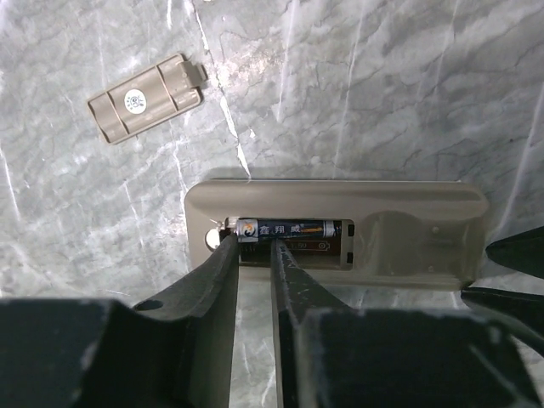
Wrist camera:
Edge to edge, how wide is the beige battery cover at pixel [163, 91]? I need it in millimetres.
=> ~24 mm
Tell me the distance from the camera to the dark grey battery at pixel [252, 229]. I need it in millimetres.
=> ~147 mm
